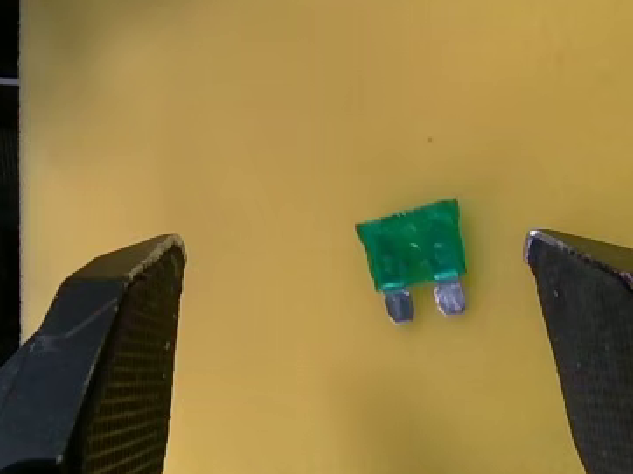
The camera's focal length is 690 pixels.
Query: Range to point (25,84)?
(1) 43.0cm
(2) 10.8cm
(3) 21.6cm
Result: (3) 21.6cm
